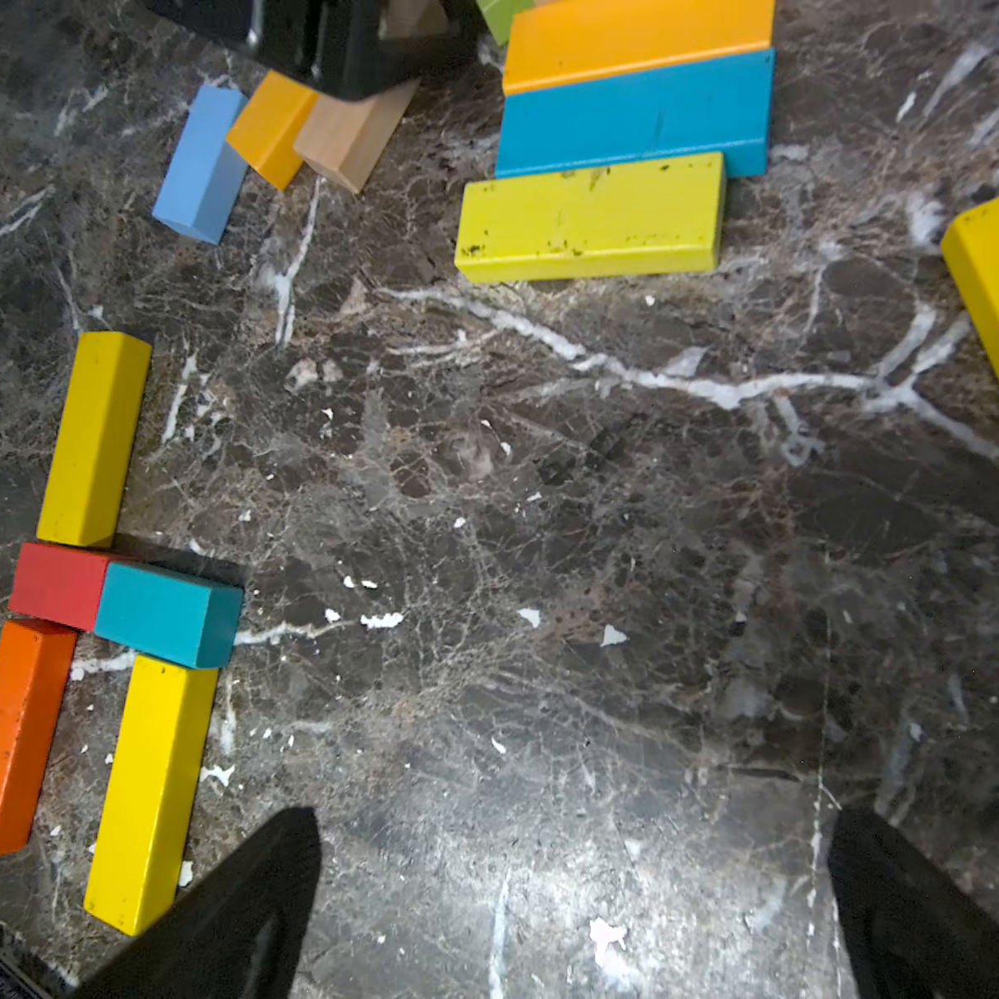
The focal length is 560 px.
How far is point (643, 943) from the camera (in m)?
0.160
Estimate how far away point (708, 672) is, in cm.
16.4
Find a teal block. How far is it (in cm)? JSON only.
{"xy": [170, 615], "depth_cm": 21.7}
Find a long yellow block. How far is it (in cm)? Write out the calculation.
Pixel: (630, 216)
Edge pixels: (460, 226), (722, 211)
Size in the image = √((722 − 460)² + (226 − 211)²) = 262 px
Real size ≈ 8.9 cm
Depth = focal length × real size ÷ size in the image = 560 × 8.9 ÷ 262 = 19.0 cm
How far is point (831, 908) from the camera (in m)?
0.146
